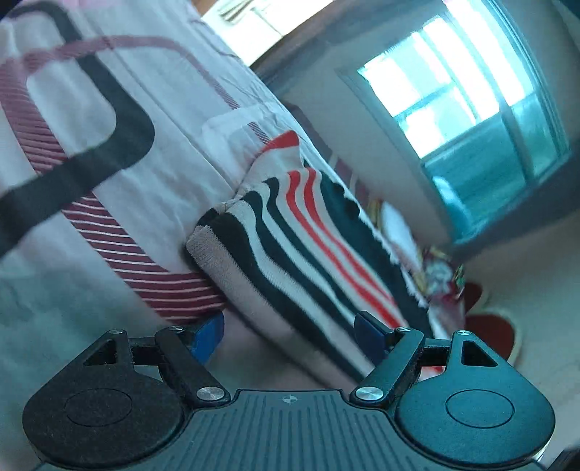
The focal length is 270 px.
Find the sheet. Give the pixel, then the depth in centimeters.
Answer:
[108, 181], 11.5 centimeters

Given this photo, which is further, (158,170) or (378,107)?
(378,107)

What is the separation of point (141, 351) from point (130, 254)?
5.4 centimetres

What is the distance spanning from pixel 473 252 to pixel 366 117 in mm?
1382

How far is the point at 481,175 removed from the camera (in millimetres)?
1769

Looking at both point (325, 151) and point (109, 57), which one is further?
point (325, 151)

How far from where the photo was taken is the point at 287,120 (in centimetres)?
33.8

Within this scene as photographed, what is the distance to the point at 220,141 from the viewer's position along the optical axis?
0.656ft

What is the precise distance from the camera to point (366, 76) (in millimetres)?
1490

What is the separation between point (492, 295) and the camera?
175.0cm

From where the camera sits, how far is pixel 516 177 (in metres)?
1.634

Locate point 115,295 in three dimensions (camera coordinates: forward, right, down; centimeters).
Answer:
(10.0, -7.8, 1.9)

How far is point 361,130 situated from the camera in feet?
5.351

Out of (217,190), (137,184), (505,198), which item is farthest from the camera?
(505,198)

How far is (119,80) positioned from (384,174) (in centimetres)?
186.8

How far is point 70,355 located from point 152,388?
4.9 centimetres

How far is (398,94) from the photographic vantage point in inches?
60.78

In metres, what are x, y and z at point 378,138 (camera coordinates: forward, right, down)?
(1.646, 0.585, -0.765)
